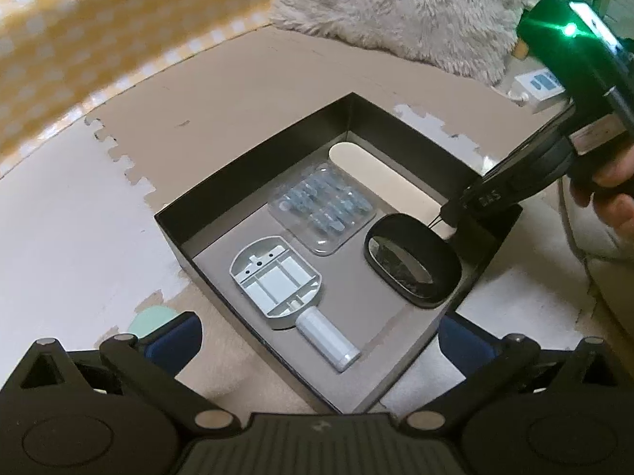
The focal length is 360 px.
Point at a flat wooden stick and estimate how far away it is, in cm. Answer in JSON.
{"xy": [384, 174], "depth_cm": 31.6}
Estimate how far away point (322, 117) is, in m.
0.290
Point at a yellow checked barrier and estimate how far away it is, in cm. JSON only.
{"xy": [57, 25], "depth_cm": 25.4}
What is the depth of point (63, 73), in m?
0.312
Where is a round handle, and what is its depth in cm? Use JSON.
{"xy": [278, 280], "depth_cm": 25.4}
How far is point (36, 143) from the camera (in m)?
0.341
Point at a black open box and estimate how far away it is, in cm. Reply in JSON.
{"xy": [249, 160], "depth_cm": 25.6}
